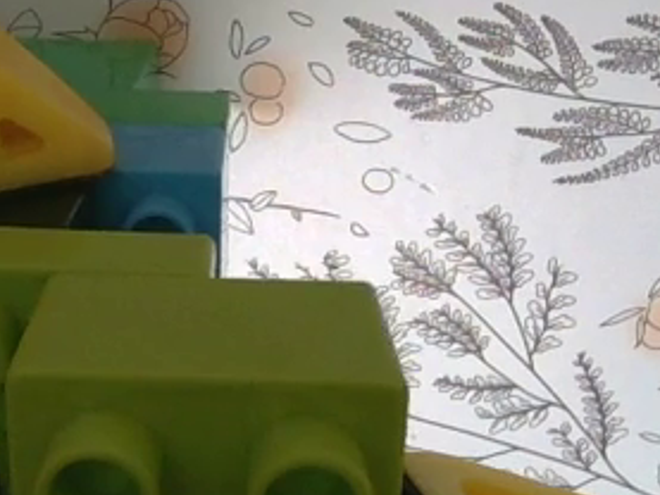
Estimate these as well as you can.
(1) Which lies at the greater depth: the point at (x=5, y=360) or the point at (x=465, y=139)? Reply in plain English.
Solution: I think the point at (x=465, y=139).
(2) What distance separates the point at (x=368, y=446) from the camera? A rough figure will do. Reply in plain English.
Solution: It's 79 millimeters away.
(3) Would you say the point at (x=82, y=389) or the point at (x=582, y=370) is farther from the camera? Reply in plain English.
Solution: The point at (x=582, y=370) is the farther one.
